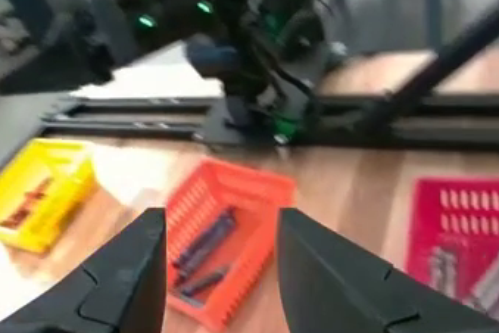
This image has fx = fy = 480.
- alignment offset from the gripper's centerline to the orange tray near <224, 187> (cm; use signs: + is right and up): [3.2, -15.3]
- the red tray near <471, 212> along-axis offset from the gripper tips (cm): 24.1
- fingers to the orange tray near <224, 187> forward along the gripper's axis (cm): 36.0
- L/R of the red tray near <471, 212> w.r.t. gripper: right
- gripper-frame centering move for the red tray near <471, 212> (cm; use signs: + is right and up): [21.9, -12.0]
